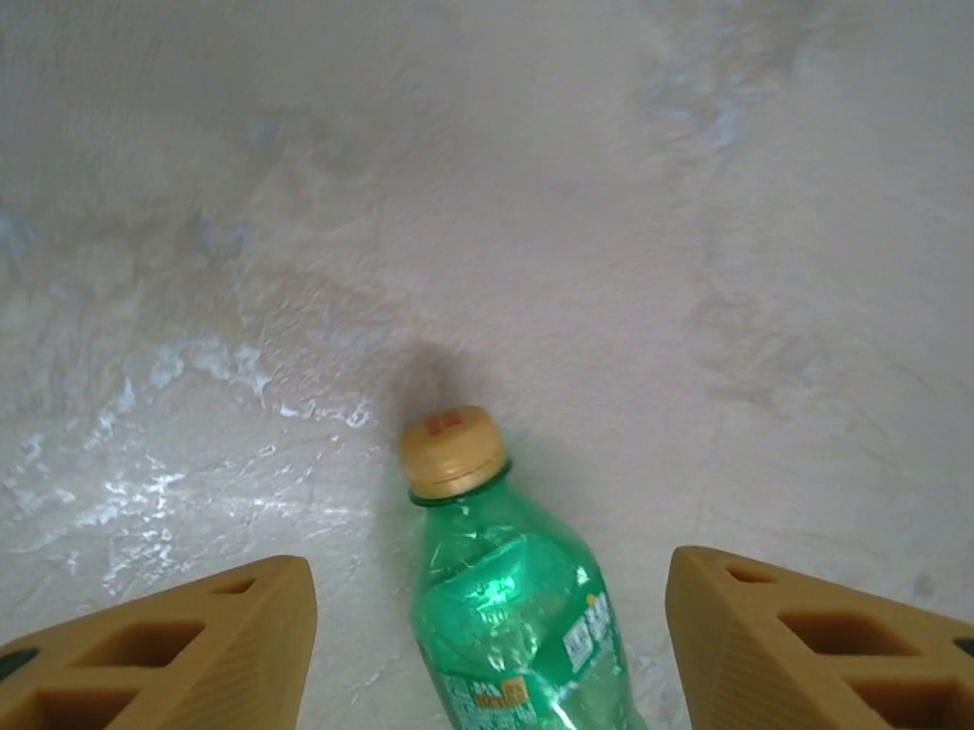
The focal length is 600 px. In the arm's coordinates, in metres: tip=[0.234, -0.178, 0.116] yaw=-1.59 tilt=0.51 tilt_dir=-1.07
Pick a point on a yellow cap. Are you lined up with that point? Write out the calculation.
Yellow cap: pixel (454, 453)
Spot straight below the gripper: (344, 412)
Error right in the picture ~ 0.023 m
Error up in the picture ~ -0.007 m
Picture right, in the arm's axes = (cos(yaw), sin(yaw)) = (cos(-1.59), sin(-1.59)) = (-0.019, -1.000)
Picture up, in the arm's axes = (-sin(yaw), cos(yaw)) = (1.000, -0.019)
Move = error right * picture right + error up * picture up = 0.023 * (-0.019, -1.000) + (-0.007) * (1.000, -0.019) = (-0.007, -0.023) m
New position = tip + move = (0.234, -0.178) + (-0.007, -0.023) = (0.227, -0.201) m
Length of the move = sqrt((-0.007)**2 + (-0.023)**2) = 0.024 m
Lined up (within 0.02 m)? 0.024 >= 0.02, so no
